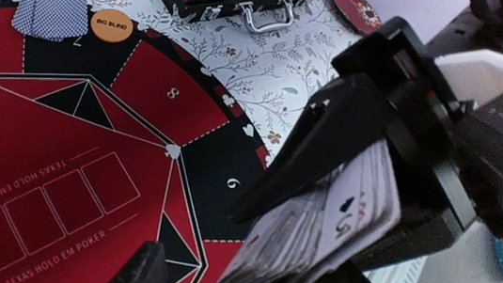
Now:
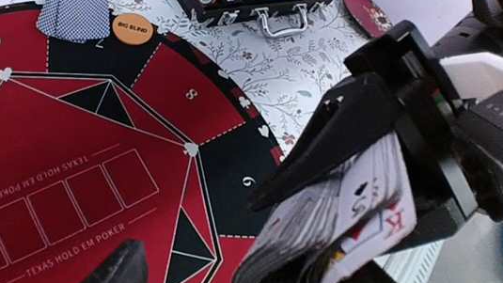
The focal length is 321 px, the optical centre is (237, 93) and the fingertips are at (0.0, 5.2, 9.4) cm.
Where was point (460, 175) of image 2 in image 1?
[457, 183]
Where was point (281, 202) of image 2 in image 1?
[263, 215]
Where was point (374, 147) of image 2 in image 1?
[363, 155]
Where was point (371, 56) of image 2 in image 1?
[360, 56]
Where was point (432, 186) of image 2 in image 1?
[427, 195]
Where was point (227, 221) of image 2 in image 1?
[212, 225]
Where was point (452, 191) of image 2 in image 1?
[449, 200]
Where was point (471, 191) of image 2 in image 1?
[469, 200]
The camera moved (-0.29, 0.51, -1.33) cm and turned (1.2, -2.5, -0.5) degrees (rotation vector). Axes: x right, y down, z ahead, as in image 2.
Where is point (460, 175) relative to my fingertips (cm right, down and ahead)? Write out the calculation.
In image 1: (457, 183)
Lens distortion: too large to triangulate
Depth: about 10.8 cm
Right of the camera: about 9.3 cm
Down from the camera: about 3.4 cm
Offset = (right, down, depth) - fingertips = (9.3, 3.4, 10.8) - (0.0, 5.2, 9.4) = (9.3, -1.8, 1.4) cm
Between the fingers? no
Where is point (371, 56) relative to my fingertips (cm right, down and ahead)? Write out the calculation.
In image 1: (360, 56)
Lens distortion: small
Corrected for the turn = (360, 56) rotated by (-1.2, 2.5, 0.5) degrees = (376, 63)
Parallax in y = 63 - 56 = 7 px, too small to triangulate
Depth: about 13.7 cm
Right of the camera: about 6.2 cm
Down from the camera: about -1.7 cm
Offset = (right, down, depth) - fingertips = (6.2, -1.7, 13.7) - (0.0, 5.2, 9.4) = (6.2, -6.9, 4.3) cm
Between the fingers? no
